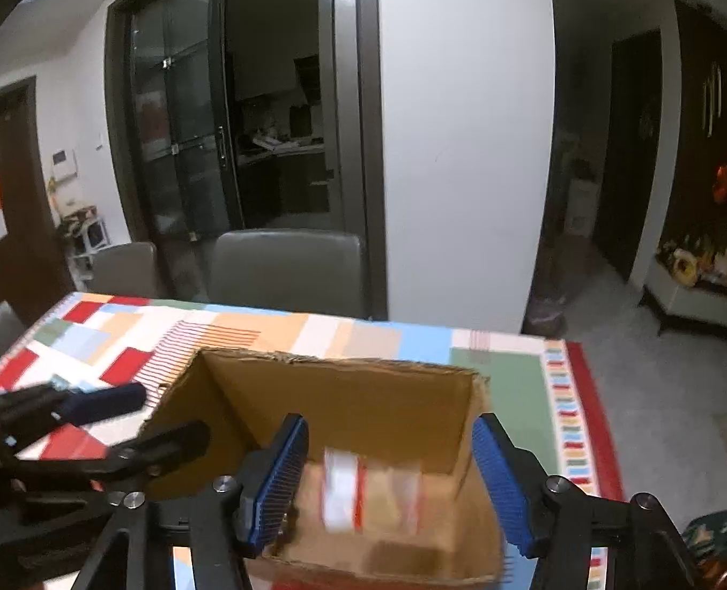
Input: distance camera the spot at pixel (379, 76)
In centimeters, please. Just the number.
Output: 97.3
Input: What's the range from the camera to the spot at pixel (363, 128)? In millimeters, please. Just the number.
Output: 1092
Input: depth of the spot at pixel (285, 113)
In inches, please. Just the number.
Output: 132.3
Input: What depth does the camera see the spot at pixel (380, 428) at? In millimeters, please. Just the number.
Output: 260
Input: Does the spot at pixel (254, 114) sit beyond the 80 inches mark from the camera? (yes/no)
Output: Yes
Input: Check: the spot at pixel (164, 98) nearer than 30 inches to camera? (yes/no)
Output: No
